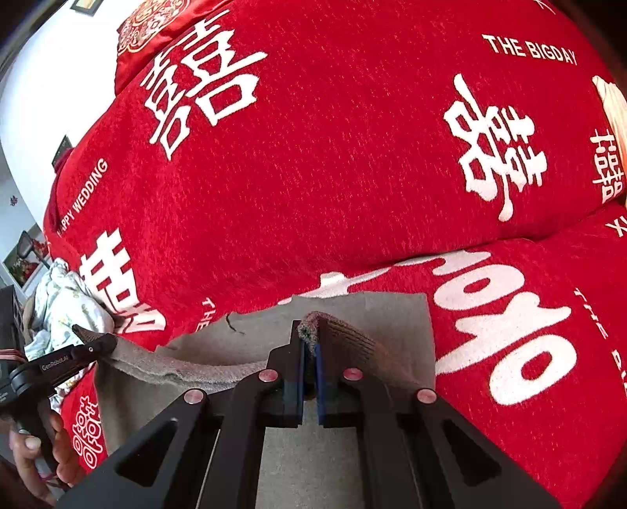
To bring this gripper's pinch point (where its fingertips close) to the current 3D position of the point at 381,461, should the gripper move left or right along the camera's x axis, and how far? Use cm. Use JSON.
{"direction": "right", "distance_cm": 1.7}

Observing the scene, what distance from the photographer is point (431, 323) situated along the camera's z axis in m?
0.23

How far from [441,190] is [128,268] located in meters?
0.65

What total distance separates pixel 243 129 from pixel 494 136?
0.35 metres

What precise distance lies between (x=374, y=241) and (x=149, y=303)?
1.673ft

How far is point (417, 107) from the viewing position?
23.4 cm

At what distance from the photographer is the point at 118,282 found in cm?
49.0

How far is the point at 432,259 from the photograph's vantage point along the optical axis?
0.34 meters

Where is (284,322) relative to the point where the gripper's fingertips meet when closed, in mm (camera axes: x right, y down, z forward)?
(-35, 43, 208)

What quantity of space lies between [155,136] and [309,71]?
0.961ft

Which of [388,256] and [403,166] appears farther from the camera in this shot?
[388,256]

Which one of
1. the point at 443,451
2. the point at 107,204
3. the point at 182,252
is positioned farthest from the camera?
the point at 107,204

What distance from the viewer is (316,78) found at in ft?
0.81

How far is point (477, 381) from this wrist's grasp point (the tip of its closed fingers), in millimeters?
180

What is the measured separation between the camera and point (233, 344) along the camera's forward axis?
1.110ft

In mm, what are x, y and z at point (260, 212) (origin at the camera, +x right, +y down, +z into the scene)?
(-65, -75, 321)

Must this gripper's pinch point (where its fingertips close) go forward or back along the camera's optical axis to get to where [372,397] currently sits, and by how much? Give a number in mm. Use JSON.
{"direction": "back", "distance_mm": 60}

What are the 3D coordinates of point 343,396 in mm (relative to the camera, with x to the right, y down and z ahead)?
(12, 44, 74)

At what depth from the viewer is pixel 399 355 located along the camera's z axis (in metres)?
0.22

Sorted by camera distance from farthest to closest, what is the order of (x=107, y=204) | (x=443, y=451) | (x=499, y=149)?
(x=107, y=204), (x=499, y=149), (x=443, y=451)

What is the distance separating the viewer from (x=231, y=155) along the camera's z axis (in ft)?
0.99

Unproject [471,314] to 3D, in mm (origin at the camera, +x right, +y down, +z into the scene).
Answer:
(191, 55, 230)

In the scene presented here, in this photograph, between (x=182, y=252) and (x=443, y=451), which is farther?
(x=182, y=252)

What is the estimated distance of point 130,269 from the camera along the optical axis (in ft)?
1.54

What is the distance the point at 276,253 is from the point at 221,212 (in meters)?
0.10

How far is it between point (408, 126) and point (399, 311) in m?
0.23

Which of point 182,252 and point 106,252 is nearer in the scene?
point 182,252
